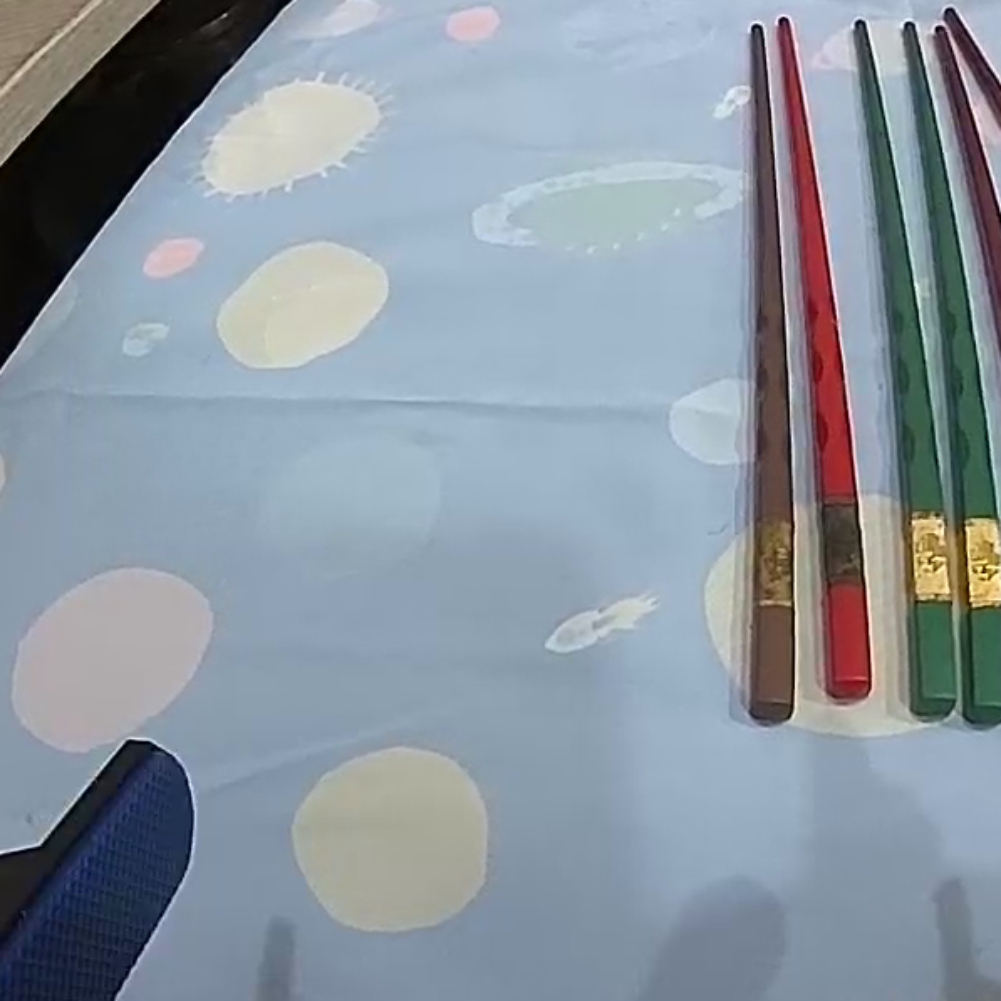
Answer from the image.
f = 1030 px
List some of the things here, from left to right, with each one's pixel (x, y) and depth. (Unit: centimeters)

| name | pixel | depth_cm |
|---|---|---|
| brown chopstick | [772, 648] | 18.0 |
| red chopstick | [845, 631] | 17.9 |
| green chopstick | [931, 542] | 18.7 |

